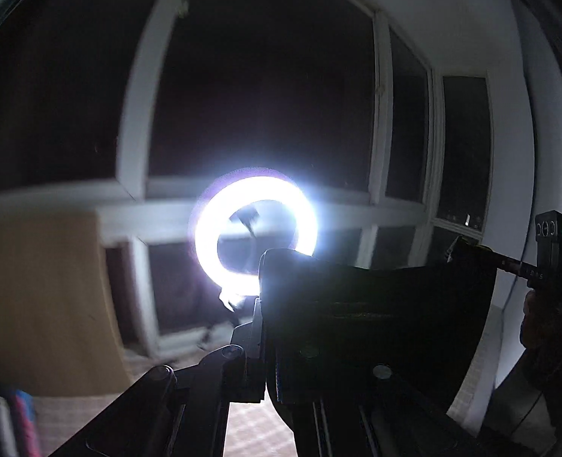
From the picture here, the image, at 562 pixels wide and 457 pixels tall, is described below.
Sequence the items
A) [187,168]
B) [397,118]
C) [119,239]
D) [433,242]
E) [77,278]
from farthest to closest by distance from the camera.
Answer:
[433,242] > [397,118] > [187,168] > [119,239] > [77,278]

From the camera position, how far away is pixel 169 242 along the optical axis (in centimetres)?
46.9

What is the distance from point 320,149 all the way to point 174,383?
0.738 meters

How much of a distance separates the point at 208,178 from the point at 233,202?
0.448ft

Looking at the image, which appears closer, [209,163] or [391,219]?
[209,163]

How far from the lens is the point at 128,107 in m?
0.349

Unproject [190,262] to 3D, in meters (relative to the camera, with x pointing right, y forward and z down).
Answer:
(-0.234, 0.567, 0.086)

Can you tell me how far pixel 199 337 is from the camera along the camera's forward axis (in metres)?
0.603

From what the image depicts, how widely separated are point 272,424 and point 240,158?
629 millimetres

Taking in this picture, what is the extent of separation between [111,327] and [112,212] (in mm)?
238

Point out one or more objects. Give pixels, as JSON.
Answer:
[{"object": "black garment", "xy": [369, 301]}, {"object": "bright ring light", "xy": [257, 233]}, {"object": "wooden panel", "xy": [37, 301]}]

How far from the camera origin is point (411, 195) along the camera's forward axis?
1145 millimetres

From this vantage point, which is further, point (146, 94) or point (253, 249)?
point (253, 249)

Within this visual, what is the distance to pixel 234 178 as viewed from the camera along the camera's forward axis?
0.425m

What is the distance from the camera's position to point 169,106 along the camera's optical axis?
42.6 centimetres

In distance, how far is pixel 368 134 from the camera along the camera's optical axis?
84.8cm

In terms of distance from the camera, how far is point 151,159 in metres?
0.433

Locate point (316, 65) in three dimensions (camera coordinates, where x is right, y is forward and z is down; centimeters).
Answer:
(12.1, 62.6, -53.7)
